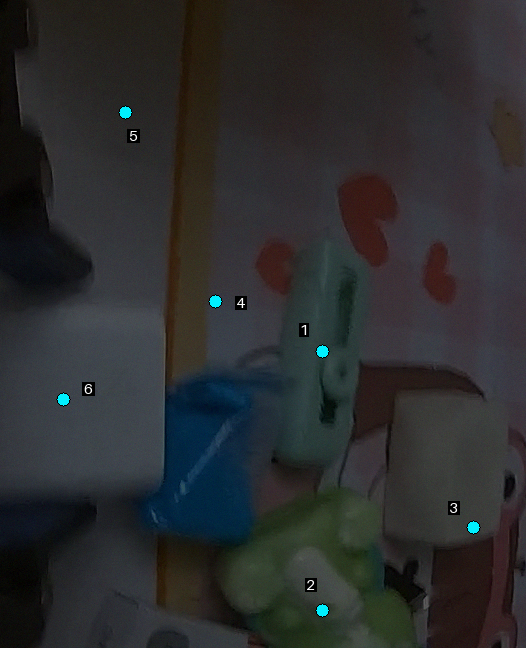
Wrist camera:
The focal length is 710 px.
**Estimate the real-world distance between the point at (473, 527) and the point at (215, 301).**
0.128 metres

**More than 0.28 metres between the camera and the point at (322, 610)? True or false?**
false

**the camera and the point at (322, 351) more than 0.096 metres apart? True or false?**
true

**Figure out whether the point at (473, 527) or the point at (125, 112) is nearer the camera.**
the point at (125, 112)

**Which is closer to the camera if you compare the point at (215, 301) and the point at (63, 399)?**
the point at (63, 399)

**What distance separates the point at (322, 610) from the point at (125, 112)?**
0.143 metres

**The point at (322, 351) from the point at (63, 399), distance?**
0.094 metres

